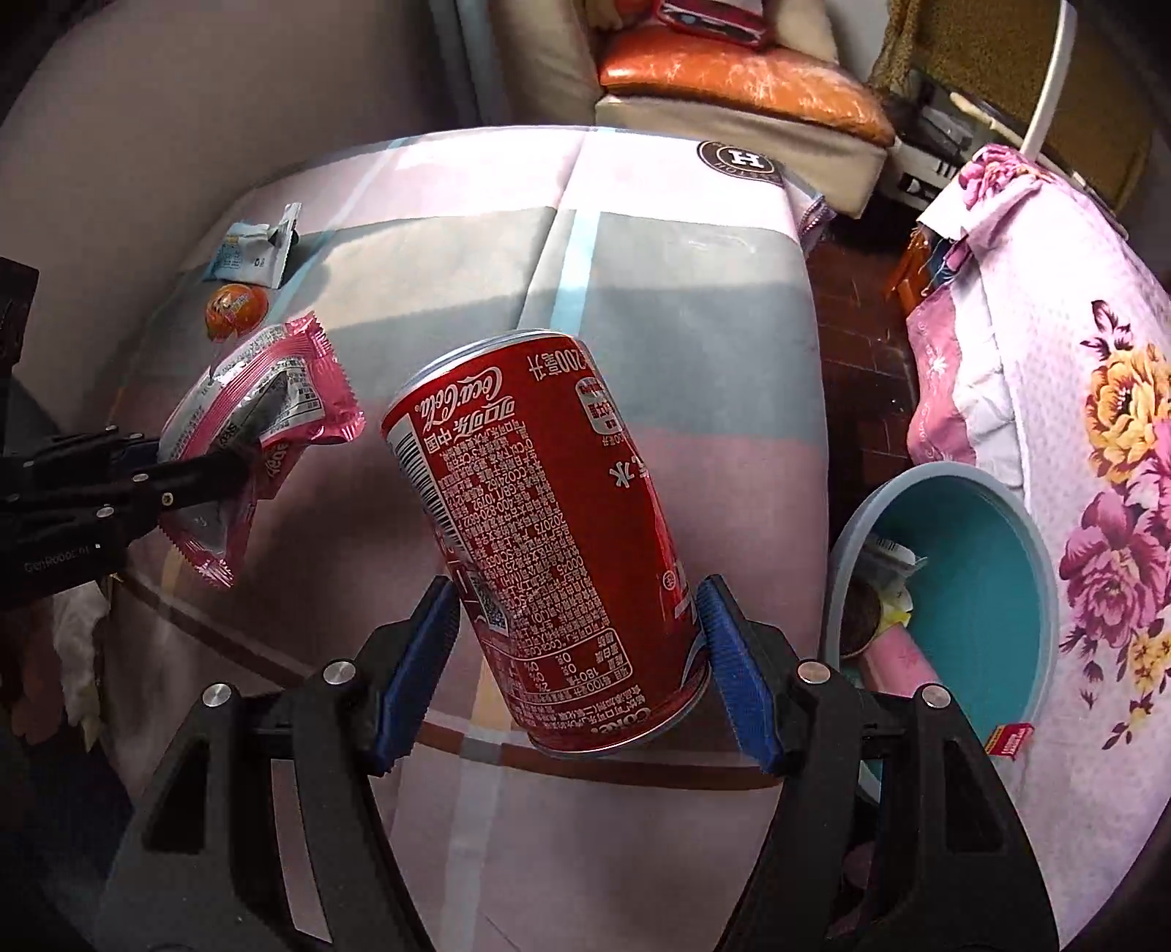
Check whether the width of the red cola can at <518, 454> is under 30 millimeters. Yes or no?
No
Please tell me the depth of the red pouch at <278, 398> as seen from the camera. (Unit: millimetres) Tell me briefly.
That's 139 millimeters.
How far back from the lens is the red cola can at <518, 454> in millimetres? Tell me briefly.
That's 85 millimeters.
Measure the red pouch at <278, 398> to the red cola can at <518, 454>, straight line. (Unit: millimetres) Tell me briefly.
They're about 117 millimeters apart.
